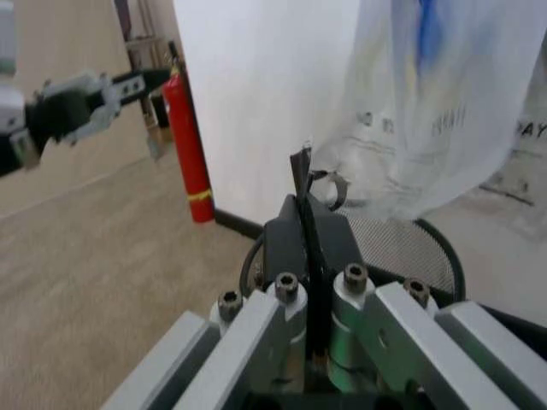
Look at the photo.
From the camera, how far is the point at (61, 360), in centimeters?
67.0 cm
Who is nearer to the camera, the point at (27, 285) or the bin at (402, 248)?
The bin at (402, 248)
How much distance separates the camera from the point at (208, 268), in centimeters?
85.7 cm
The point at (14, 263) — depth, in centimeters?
114.3 cm
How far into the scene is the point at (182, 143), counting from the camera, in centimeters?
102.3 cm
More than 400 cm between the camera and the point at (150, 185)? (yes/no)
No
